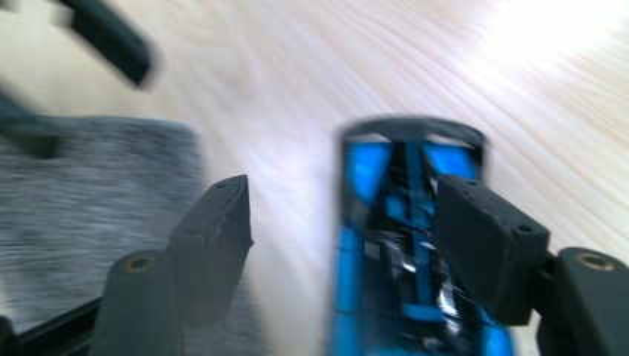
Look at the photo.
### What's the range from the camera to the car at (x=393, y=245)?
That's 129 millimeters.

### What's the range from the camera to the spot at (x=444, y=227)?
That's 93 millimeters.

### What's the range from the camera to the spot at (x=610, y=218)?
That's 155 millimeters.

